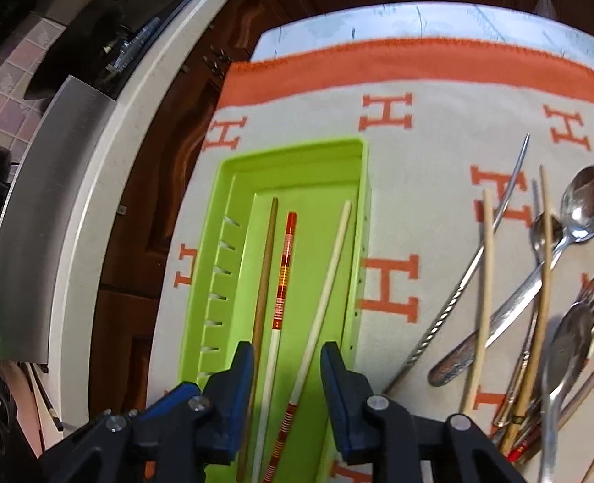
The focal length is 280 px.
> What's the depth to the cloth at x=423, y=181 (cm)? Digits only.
18.9
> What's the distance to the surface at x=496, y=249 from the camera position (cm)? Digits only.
15.2
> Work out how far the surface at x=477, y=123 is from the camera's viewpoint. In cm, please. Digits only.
18.1
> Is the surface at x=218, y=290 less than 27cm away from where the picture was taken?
yes
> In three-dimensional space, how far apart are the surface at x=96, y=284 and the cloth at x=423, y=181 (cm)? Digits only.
32.2
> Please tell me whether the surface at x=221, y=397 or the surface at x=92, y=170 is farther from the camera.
surface at x=92, y=170
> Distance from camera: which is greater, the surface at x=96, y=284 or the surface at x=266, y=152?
surface at x=96, y=284
